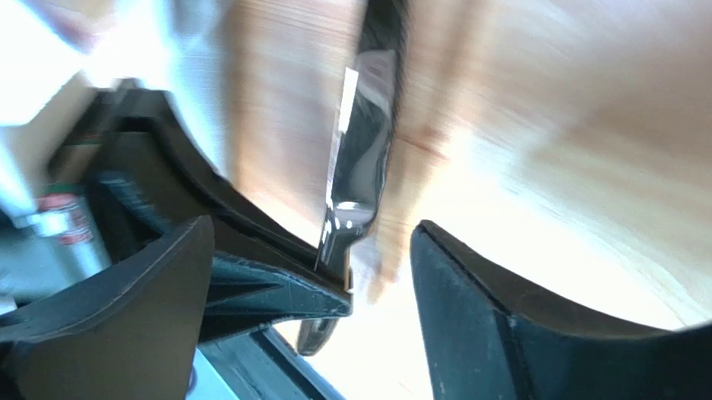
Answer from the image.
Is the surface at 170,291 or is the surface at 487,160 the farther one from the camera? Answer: The surface at 487,160.
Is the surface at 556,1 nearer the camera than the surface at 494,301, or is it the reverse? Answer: The surface at 494,301.
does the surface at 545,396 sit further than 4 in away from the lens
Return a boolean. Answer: False
